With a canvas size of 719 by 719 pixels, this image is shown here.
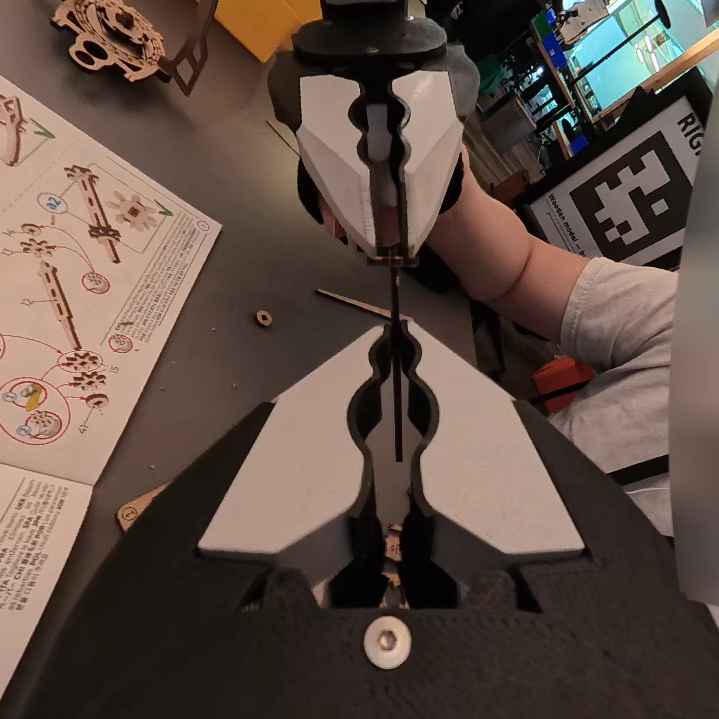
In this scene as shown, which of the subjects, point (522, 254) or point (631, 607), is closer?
point (631, 607)

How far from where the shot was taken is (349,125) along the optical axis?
0.152 metres

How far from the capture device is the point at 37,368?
6.33 inches

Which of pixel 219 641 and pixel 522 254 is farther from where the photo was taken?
pixel 522 254

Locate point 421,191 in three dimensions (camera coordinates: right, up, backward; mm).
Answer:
(22, 56, -132)

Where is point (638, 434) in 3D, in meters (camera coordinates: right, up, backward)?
(0.259, -0.069, -0.345)

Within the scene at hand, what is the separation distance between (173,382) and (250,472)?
0.130 meters

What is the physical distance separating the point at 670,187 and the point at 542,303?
39.5cm

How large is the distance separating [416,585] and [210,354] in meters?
0.173

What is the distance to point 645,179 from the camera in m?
0.606

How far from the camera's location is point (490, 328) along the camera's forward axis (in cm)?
199.0

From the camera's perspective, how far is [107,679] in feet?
0.177

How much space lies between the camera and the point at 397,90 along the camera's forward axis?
0.543 feet

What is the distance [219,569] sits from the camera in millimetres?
65

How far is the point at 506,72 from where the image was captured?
4.282 meters

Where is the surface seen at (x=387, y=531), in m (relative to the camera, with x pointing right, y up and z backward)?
(0.019, -0.105, -0.244)

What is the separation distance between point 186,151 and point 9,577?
0.224m

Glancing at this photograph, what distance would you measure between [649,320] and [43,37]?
46.6 centimetres

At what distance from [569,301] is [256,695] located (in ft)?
1.425

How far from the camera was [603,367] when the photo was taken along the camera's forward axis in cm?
41.1
